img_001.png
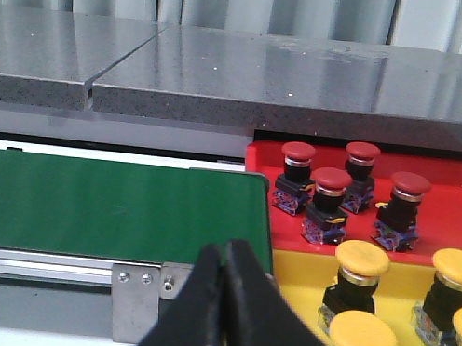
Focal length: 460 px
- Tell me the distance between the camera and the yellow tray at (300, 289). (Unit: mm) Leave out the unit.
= 409
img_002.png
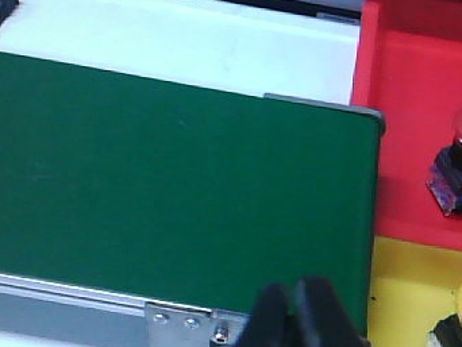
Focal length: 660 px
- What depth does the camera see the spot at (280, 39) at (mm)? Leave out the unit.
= 556
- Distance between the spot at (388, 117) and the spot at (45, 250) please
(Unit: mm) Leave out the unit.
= 277
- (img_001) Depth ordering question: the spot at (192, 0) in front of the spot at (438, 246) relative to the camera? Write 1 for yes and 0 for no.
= 0
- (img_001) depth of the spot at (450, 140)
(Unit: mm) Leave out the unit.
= 594
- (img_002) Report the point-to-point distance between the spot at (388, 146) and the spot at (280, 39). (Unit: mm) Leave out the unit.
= 138
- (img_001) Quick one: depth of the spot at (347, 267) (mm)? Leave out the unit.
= 325
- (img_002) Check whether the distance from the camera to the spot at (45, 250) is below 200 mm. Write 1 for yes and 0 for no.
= 0
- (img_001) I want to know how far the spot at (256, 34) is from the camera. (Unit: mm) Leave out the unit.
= 1104
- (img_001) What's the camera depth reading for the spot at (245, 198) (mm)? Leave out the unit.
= 407
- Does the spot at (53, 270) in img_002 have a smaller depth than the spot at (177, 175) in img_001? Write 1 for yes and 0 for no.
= 1
